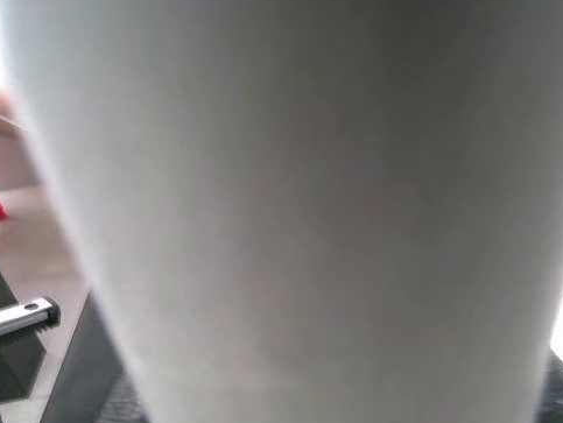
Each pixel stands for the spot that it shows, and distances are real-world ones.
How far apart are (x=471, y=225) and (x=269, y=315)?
0.024m

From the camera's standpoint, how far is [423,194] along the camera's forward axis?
0.047 meters

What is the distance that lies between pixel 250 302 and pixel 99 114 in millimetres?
26

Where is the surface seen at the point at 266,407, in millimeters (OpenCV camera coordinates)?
(-2, 25, 60)

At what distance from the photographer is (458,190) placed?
47 mm

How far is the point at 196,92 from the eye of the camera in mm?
46

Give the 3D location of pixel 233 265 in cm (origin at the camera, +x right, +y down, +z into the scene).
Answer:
(-0.5, 0.6, 5.2)

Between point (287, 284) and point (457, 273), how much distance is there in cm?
1.9

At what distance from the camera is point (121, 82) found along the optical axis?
0.152 ft

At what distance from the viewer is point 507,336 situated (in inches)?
2.20

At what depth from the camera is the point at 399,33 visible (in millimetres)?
42

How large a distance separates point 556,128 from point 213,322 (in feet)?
0.141

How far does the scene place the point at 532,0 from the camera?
42mm

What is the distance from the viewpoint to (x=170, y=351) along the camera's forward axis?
0.197 ft

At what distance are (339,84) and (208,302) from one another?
28 millimetres

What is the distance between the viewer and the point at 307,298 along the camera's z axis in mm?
53

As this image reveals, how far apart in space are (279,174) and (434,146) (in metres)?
0.015

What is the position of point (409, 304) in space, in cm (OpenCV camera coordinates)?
(1.4, 1.0, 5.2)
